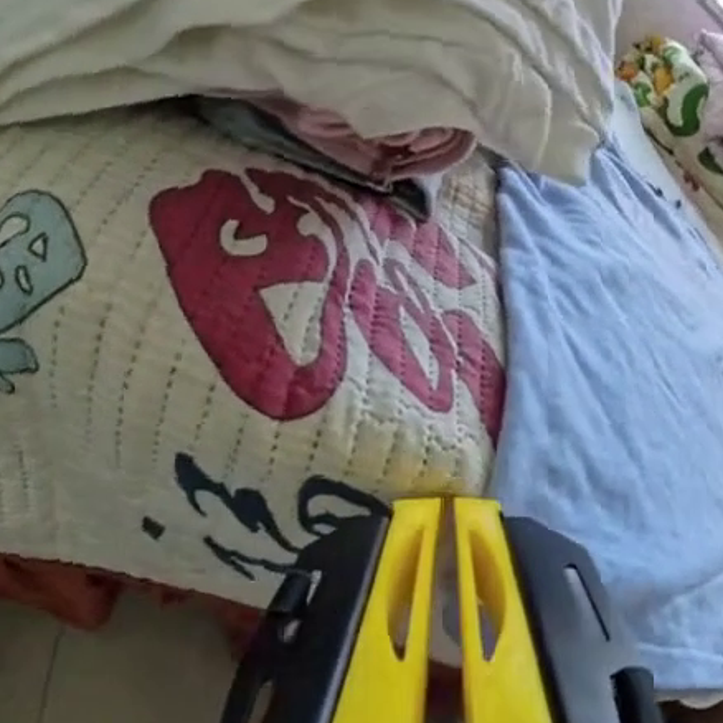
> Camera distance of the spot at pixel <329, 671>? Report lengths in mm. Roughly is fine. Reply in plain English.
It's 66 millimetres away.
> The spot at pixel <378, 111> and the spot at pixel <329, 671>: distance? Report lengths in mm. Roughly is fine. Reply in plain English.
Estimated: 159 millimetres.
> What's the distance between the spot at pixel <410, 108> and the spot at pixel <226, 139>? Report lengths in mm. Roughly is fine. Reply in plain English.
About 108 millimetres.
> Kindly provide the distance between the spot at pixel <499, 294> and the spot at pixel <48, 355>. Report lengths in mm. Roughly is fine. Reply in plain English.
Roughly 224 millimetres.
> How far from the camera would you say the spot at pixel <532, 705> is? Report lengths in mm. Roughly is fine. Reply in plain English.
Roughly 55 millimetres from the viewpoint.
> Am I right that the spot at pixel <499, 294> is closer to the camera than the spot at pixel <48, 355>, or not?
no
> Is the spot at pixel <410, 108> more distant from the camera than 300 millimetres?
no
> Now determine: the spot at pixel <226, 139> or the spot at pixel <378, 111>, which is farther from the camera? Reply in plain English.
The spot at pixel <226, 139> is more distant.
